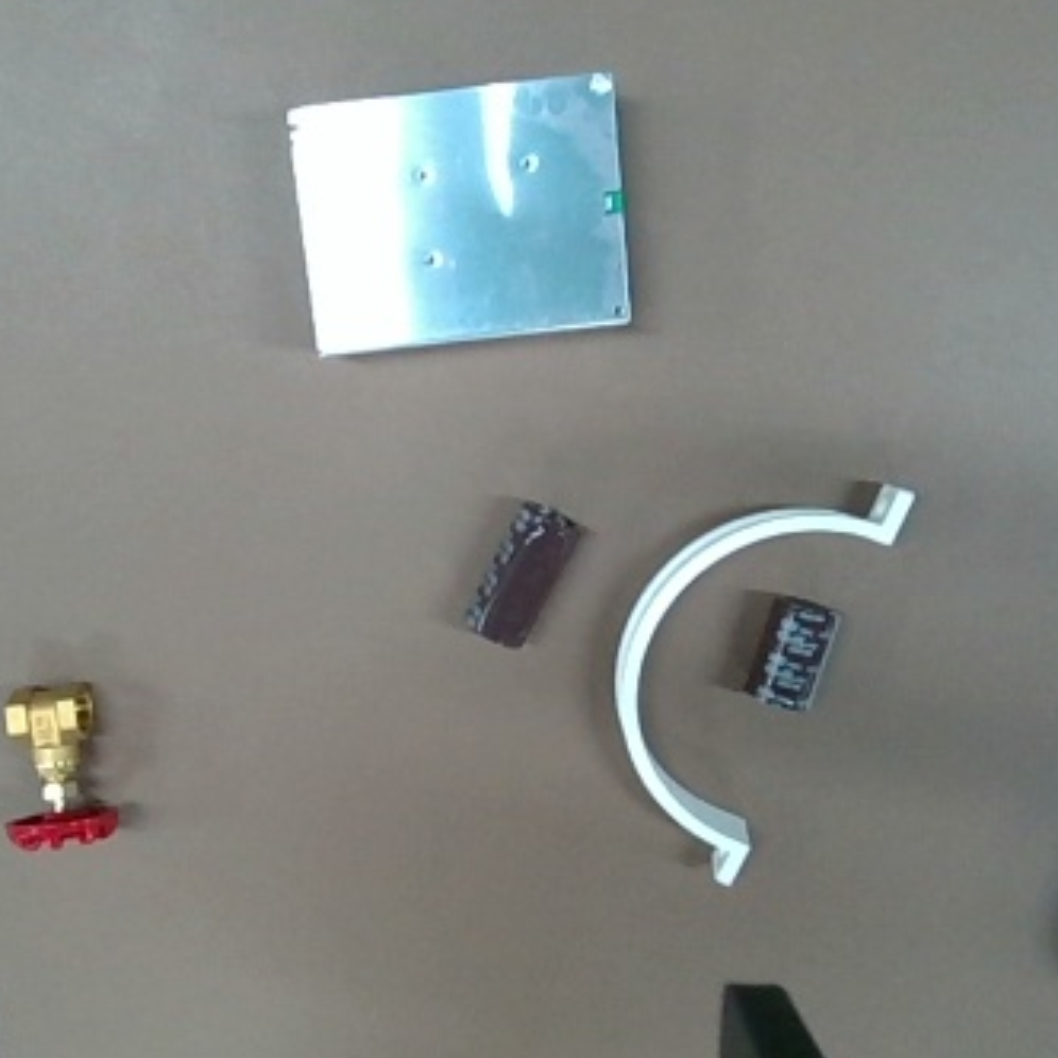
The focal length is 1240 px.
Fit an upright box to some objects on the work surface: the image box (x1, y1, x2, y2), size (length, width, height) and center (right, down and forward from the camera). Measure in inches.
- brass valve: [3, 682, 96, 813]; [2.4, 1.5, 0.8]; [-8.6, 3.9, 22.4] in

